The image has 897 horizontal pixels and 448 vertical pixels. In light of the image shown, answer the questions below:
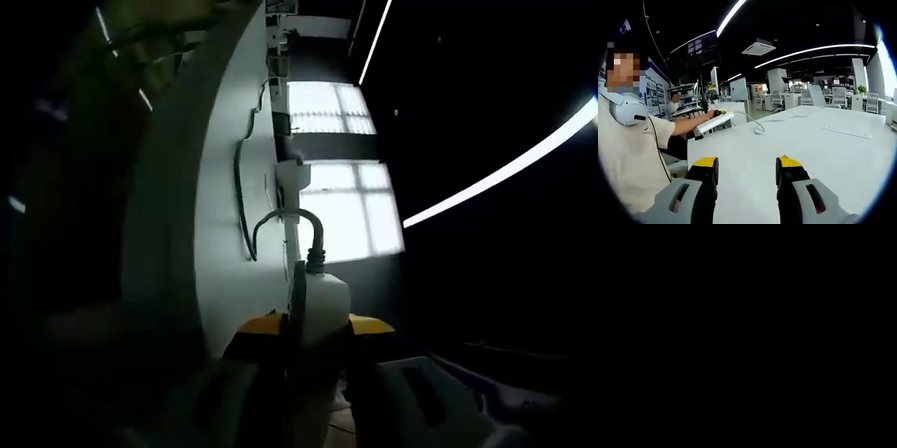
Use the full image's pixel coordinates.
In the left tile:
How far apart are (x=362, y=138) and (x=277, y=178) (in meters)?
2.988

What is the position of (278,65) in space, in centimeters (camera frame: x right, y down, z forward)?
(-51.0, -246.7, 227.7)

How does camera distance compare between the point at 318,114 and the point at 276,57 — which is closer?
the point at 276,57

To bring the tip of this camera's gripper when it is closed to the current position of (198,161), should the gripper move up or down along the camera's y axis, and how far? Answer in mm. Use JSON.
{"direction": "up", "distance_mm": 102}

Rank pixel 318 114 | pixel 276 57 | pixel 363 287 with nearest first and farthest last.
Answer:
1. pixel 276 57
2. pixel 363 287
3. pixel 318 114

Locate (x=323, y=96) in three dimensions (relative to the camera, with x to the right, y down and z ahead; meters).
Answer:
(0.273, -2.905, 3.769)

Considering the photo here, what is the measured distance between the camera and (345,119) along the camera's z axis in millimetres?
3675

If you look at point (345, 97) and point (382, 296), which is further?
point (345, 97)

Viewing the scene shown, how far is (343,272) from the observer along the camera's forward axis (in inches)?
121.16

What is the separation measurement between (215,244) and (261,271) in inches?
10.05

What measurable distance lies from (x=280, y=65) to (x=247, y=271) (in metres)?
3.255

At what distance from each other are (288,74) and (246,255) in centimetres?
337.5

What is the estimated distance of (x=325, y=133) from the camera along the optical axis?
11.524 ft

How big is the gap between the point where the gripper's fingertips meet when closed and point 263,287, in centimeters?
32.3

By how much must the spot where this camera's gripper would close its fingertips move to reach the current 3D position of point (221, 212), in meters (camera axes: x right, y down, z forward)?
(-0.091, -0.063, 0.065)

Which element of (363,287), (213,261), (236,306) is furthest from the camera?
(363,287)

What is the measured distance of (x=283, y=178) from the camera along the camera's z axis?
1261 mm

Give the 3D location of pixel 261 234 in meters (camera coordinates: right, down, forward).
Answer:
(-0.126, 0.026, 0.488)

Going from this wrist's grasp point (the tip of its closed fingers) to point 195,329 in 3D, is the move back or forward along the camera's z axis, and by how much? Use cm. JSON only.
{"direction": "back", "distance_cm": 2.1}

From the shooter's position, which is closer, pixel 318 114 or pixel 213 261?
pixel 213 261

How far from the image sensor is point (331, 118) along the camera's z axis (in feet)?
11.966

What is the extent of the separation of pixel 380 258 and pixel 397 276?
486 mm

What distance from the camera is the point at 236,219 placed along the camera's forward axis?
25.1cm

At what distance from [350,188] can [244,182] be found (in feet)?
10.516

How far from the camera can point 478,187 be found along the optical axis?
142.0cm

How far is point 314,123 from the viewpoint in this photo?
11.724 feet

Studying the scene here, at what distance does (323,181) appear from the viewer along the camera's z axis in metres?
3.351
